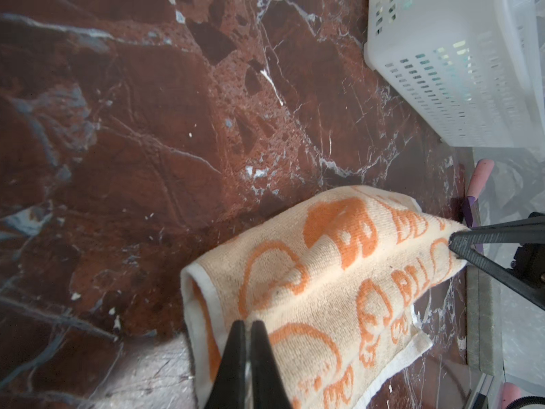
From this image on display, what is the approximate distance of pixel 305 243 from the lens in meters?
0.139

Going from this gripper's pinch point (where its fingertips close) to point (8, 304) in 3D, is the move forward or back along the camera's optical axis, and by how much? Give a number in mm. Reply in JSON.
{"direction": "back", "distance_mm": 19}

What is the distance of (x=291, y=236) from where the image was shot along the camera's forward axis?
0.140m

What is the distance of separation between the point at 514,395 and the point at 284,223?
2.414ft

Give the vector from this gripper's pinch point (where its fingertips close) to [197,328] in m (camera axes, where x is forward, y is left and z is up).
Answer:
(0.018, 0.027, -0.007)

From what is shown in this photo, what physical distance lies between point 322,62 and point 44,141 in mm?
207

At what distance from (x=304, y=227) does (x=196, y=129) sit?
8.5cm

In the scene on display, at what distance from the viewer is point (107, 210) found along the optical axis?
0.096m

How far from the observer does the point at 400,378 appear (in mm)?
265

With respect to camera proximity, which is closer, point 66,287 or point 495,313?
point 66,287

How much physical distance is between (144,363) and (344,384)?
14.7cm

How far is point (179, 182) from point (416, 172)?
1.072 feet

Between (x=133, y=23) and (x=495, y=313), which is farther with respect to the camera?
(x=495, y=313)

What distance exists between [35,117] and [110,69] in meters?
0.037

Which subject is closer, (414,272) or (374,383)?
(414,272)

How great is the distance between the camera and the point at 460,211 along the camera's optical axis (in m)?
0.464

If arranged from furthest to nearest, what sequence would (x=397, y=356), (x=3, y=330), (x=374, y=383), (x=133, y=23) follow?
(x=397, y=356) → (x=374, y=383) → (x=133, y=23) → (x=3, y=330)

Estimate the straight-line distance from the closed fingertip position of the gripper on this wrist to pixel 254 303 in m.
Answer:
0.017

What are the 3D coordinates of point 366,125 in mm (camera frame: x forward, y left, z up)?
(253, -98, 78)

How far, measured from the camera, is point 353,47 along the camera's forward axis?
247 mm

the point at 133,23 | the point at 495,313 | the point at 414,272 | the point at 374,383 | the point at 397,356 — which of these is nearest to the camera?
the point at 133,23

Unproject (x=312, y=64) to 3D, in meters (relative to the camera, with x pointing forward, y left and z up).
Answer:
(0.200, -0.033, 0.111)

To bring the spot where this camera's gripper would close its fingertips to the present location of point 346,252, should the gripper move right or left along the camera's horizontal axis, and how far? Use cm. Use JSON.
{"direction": "right", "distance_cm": 5.3}

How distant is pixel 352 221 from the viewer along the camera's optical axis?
15.1 centimetres

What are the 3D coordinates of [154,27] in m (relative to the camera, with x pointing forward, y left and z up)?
(0.115, 0.062, 0.087)

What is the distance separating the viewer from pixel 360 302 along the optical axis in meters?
0.149

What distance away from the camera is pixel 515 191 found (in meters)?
0.562
